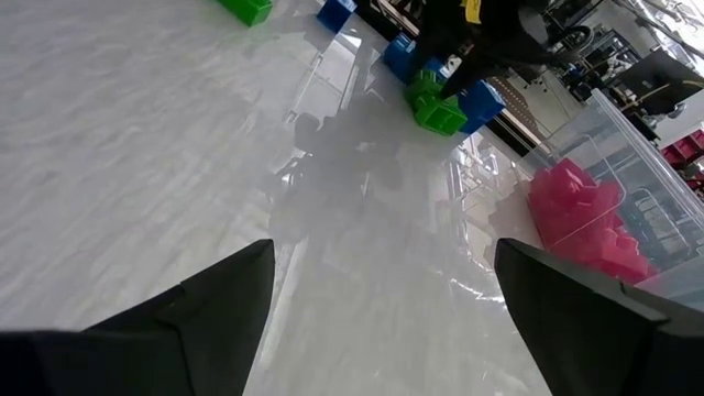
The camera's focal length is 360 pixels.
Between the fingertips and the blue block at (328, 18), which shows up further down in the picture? the fingertips
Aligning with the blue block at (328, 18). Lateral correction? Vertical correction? 37 millimetres to the left; 110 millimetres up
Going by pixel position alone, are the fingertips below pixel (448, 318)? no
